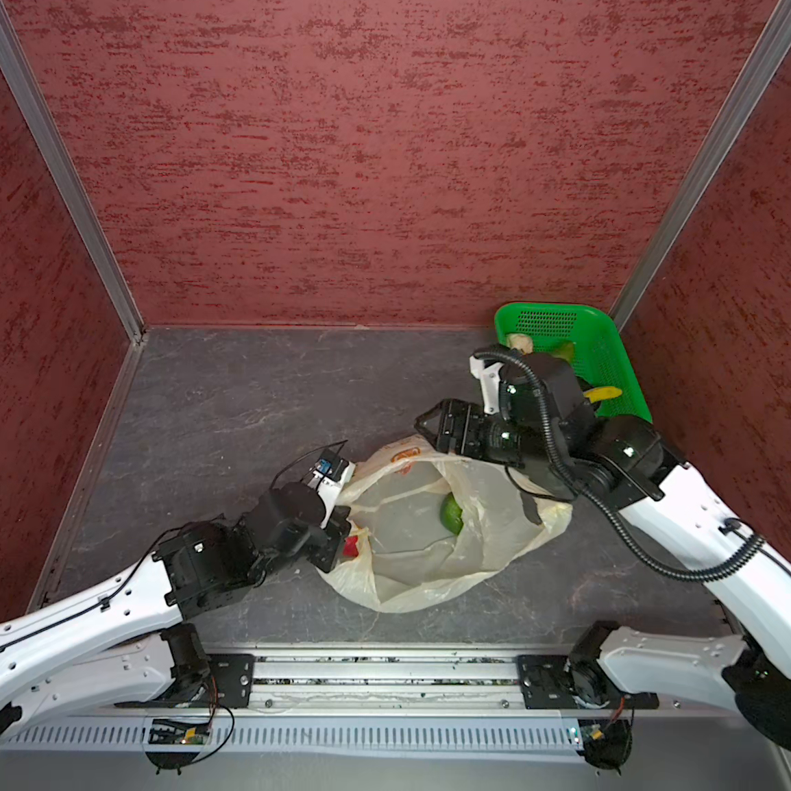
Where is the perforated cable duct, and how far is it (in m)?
(116, 736), 0.712 m
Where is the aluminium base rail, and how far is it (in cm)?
(458, 682), 76.6 cm
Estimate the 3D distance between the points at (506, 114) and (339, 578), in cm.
80.9
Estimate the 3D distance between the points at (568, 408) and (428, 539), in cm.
48.0
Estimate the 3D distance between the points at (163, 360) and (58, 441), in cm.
29.8
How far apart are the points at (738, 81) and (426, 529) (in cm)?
93.4
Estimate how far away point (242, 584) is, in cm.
51.1
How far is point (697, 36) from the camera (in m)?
0.787
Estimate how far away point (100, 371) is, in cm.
111.3
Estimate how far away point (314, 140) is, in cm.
90.3
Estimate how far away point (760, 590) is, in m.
0.401
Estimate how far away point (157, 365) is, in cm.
116.9
